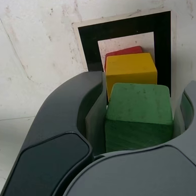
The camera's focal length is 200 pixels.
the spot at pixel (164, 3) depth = 0.197 m
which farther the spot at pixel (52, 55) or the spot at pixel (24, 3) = The spot at pixel (52, 55)
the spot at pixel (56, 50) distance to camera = 0.230 m
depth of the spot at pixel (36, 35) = 0.221 m
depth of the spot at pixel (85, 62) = 0.237 m
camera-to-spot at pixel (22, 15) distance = 0.209 m
